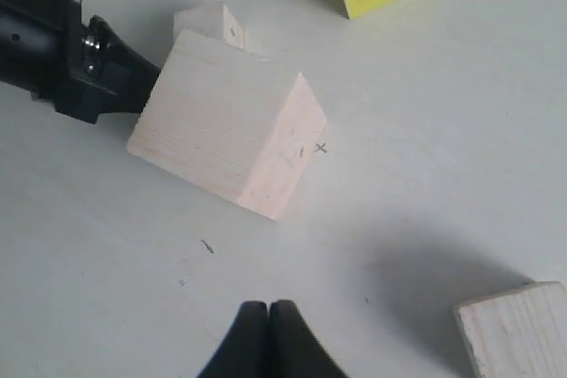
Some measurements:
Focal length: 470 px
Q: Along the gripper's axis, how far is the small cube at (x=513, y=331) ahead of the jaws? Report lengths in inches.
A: ~3.4 inches
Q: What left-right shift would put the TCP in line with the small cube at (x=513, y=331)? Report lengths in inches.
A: right: 4.7 inches
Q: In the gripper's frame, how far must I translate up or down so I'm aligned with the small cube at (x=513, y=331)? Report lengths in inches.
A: down: 2.4 inches
